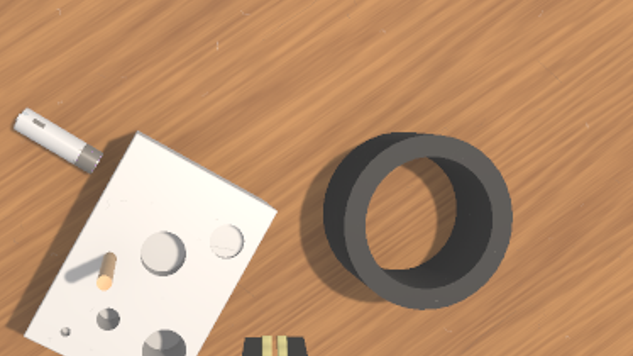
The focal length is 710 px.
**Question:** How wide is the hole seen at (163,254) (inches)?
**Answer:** 1.0 inches

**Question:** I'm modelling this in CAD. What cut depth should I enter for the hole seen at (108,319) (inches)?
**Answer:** 0.8 inches

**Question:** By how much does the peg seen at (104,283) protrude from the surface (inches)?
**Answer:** 2.1 inches

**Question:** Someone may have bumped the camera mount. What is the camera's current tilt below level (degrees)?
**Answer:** 75°

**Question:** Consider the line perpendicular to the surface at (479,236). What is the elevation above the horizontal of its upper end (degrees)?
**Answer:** 0°

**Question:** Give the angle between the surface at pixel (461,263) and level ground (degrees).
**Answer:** 90°

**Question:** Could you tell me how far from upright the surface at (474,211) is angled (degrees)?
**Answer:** 0°

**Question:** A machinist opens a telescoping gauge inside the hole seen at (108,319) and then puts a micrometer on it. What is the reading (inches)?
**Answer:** 0.5 inches

